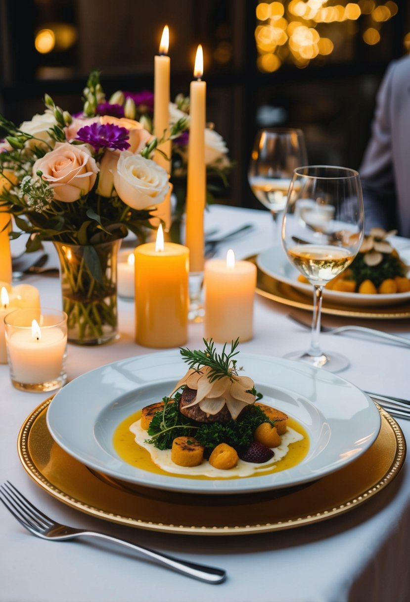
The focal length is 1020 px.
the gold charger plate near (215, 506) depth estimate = 802mm
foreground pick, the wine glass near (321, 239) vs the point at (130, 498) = the point at (130, 498)
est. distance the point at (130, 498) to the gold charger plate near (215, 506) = 68mm
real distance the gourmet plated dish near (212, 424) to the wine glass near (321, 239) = 300mm
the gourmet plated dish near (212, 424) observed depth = 861mm
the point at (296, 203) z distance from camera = 1058mm
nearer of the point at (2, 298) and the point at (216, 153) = the point at (2, 298)
